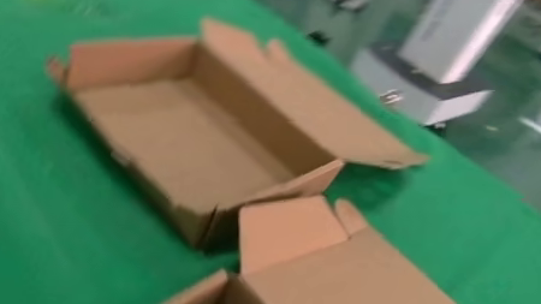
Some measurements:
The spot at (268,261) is 4 centimetres above the table.
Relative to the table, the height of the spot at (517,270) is 0 centimetres.
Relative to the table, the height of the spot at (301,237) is 3 centimetres.
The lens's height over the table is 29 centimetres.
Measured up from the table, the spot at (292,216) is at 4 centimetres.
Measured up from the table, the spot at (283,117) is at 4 centimetres.
